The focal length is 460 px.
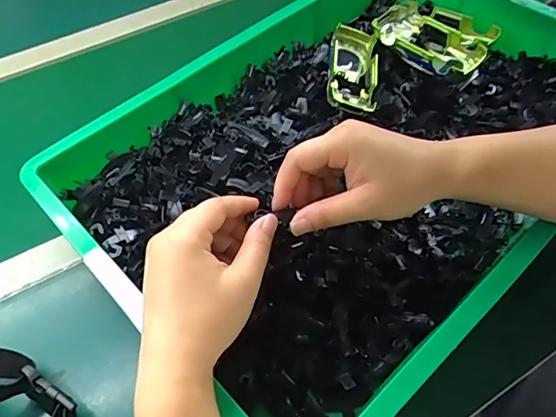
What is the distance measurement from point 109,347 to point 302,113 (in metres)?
0.295

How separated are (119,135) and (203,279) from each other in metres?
0.265

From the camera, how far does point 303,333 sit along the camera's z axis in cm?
35.9

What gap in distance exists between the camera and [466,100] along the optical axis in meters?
0.497

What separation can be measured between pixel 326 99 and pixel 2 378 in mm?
391

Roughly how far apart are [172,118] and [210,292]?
0.262 meters

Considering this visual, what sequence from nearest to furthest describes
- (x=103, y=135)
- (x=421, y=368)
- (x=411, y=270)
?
(x=421, y=368)
(x=411, y=270)
(x=103, y=135)

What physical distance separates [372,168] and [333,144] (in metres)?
0.030

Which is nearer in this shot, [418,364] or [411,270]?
[418,364]

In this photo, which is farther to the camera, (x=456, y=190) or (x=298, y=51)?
(x=298, y=51)

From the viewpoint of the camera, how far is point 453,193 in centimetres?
32.7

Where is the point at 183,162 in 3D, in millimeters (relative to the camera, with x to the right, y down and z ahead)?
(-92, -44, 445)

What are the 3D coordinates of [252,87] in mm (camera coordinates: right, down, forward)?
(-29, -140, 532)

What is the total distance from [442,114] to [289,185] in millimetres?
269

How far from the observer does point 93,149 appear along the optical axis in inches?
18.99

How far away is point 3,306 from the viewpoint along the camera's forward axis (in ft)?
1.388

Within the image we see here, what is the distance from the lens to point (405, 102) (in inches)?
19.98

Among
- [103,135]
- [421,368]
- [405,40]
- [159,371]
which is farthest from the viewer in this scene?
[405,40]

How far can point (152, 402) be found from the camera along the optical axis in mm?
260

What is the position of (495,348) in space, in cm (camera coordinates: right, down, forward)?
(21.7, 13.9, 45.9)

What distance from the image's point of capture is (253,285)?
11.24 inches

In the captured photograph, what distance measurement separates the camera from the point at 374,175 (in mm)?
309

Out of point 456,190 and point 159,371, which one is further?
point 456,190
